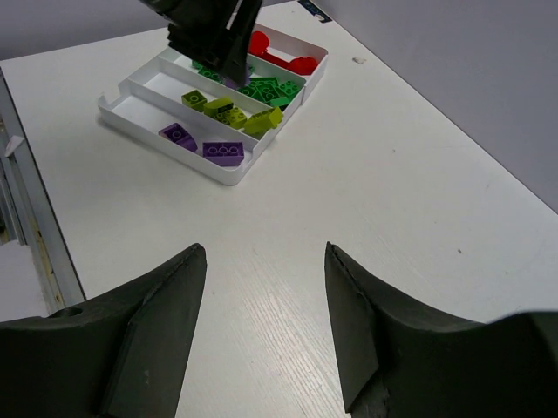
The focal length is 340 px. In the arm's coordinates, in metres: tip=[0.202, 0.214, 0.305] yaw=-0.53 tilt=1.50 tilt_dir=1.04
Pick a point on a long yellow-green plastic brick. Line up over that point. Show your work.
Long yellow-green plastic brick: at (264, 121)
Going straight down, the gripper lands at: (239, 375)
Offset right in the picture ≈ 0.010 m
Offset up in the picture ≈ 0.361 m
Picture right, in the arm's axes = (cos(yaw), sin(yaw)) = (cos(-0.53), sin(-0.53)) = (0.863, -0.506)
Picture up, in the arm's axes = (-sin(yaw), cos(yaw)) = (0.506, 0.863)
Move = offset right · picture right + offset up · picture up = 0.010 · (0.863, -0.506) + 0.361 · (0.506, 0.863) = (0.191, 0.306) m
Goal = tip + move = (0.202, 0.214) + (0.191, 0.306) = (0.393, 0.520) m
Length of the move = √(0.191² + 0.306²) = 0.361 m
Lined up before moving (within 0.02 m)? 0.361 ≥ 0.02, so no
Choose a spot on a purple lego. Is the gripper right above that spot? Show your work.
Purple lego: at (227, 154)
Going straight down, the gripper lands at: (239, 375)
Offset right in the picture ≈ -0.043 m
Offset up in the picture ≈ 0.311 m
Picture right, in the arm's axes = (cos(yaw), sin(yaw)) = (cos(-0.53), sin(-0.53)) = (0.863, -0.506)
Picture up, in the arm's axes = (-sin(yaw), cos(yaw)) = (0.506, 0.863)
Move = offset right · picture right + offset up · picture up = -0.043 · (0.863, -0.506) + 0.311 · (0.506, 0.863) = (0.120, 0.290) m
Goal = tip + move = (0.202, 0.214) + (0.120, 0.290) = (0.322, 0.504) m
Length of the move = √(0.120² + 0.290²) = 0.314 m
Lined up (within 0.02 m)? 0.314 ≥ 0.02, so no
